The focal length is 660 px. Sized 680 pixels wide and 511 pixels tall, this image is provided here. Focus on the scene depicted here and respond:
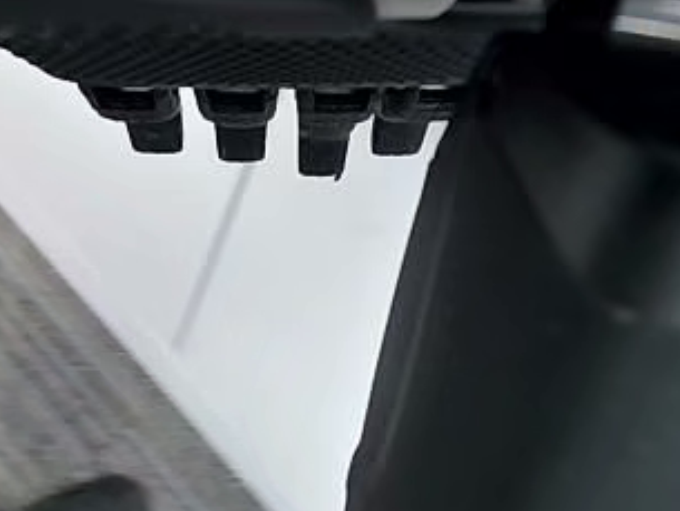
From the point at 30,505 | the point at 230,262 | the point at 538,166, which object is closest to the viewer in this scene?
the point at 538,166

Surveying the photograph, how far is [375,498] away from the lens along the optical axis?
0.07 metres

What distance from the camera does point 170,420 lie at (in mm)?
637

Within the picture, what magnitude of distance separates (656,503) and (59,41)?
65mm

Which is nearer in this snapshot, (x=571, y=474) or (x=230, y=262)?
(x=571, y=474)

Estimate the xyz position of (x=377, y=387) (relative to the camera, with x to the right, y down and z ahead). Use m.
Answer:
(0.004, 0.013, 0.069)

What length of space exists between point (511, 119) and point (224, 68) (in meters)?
0.04

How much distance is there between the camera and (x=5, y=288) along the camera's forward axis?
634 millimetres

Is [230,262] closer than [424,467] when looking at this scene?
No

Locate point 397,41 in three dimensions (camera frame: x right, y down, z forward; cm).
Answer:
(0.5, -2.0, 6.4)

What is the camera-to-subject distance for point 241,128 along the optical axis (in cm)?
13.2

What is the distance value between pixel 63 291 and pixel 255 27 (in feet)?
2.14

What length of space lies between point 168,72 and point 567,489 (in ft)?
0.19

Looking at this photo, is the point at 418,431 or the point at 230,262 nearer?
the point at 418,431

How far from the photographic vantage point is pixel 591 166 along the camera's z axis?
4.4cm

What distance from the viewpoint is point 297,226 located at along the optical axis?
303 mm

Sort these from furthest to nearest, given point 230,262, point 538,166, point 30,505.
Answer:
point 30,505, point 230,262, point 538,166

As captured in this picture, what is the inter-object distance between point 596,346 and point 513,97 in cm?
1.8

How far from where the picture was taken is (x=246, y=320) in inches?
15.88

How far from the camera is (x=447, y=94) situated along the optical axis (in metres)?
0.09

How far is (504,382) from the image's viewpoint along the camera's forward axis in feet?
0.17

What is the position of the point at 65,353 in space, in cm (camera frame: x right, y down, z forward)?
(-26.5, 9.4, 62.9)
